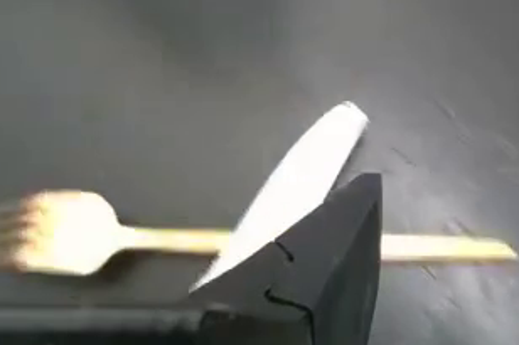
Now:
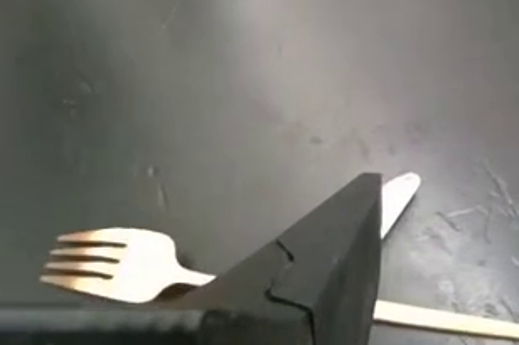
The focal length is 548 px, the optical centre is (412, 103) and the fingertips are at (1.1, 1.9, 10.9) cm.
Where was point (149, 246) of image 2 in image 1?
[84, 208]
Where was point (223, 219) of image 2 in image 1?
[162, 175]
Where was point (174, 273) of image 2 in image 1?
[120, 238]
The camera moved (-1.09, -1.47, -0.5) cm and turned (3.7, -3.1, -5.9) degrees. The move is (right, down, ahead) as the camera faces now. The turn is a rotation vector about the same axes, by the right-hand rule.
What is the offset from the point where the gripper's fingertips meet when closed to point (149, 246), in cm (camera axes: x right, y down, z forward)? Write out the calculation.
Same point in image 1: (84, 208)
Lens distortion: small
Without the rotation = (84, 208) rotated by (-3.7, 3.1, 5.9) degrees = (109, 209)
Shift in x = 109 − 149 = -40 px
Pixels from centre = 109 − 412 = -303 px
Depth = (focal length × move right − pixels from centre × move ahead) ÷ shift = (548 × (-1.09) − (-303) × (-0.5)) ÷ (-40) = (-597.32 − 151.5) ÷ (-40) = -748.82 ÷ (-40) = 18.7 cm
Right of the camera = (x − centre x) × depth ÷ focal length = (149 − 412) × 18.7 ÷ 548 = -9.0 cm
Down from the camera = (y − centre y) × depth ÷ focal length = (246 − 103) × 18.7 ÷ 548 = 4.9 cm
From the fingertips = (right, down, depth) − fingertips = (-9.0, 4.9, 18.7) − (1.1, 1.9, 10.9) = (-10.1, 3.0, 7.8) cm
Between the fingers? no
